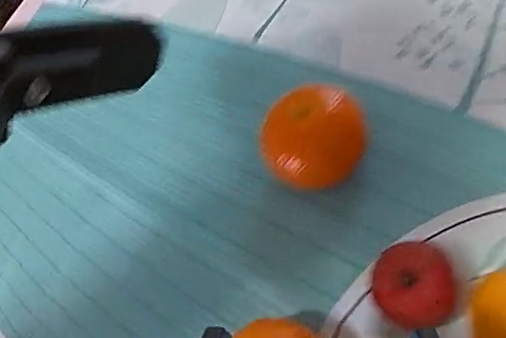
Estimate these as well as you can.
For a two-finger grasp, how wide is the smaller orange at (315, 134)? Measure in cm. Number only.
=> 4.5
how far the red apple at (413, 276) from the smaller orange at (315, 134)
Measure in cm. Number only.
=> 6.8
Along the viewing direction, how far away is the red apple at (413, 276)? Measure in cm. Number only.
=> 16.2
